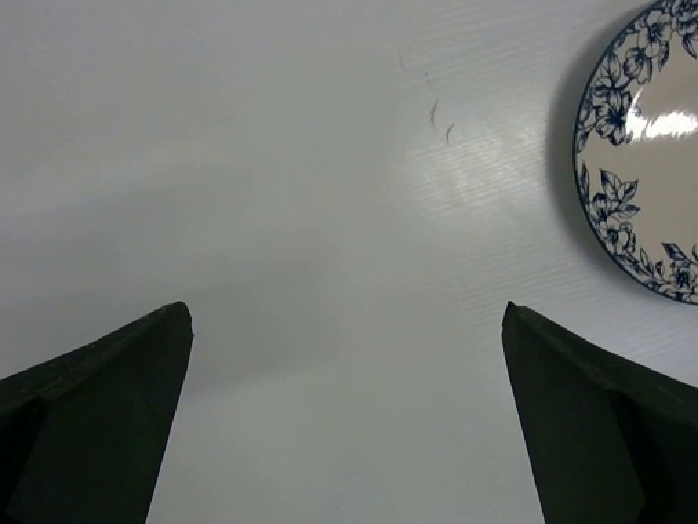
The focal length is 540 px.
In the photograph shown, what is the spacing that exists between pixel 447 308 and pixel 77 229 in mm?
257

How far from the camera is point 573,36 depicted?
354 mm

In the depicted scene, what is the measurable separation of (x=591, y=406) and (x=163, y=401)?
97mm

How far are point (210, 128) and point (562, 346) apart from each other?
305mm

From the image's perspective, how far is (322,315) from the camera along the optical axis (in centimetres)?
37.7

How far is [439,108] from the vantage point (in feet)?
1.179

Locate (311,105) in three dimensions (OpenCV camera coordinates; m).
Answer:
(-0.025, -0.104, 0.358)

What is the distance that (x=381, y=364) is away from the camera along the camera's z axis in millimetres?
382

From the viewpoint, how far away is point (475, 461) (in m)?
0.392

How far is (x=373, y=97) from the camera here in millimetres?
358

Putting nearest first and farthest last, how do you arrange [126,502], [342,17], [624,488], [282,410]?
[624,488] → [126,502] → [342,17] → [282,410]

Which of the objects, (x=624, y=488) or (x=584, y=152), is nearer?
(x=624, y=488)

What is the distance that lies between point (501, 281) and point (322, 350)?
0.134m

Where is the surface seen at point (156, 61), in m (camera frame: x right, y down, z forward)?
(-0.125, -0.131, 0.353)

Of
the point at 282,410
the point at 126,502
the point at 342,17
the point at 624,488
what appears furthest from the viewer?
the point at 282,410

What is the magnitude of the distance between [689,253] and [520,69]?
175 mm

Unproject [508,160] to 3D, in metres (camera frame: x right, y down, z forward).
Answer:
(0.109, -0.069, 0.364)

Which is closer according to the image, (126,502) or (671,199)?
(126,502)

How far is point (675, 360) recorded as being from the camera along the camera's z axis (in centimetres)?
38.4

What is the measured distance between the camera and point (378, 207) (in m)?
0.367

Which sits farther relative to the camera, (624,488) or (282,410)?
(282,410)

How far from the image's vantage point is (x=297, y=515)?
0.396 metres

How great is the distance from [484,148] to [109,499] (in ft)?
1.038
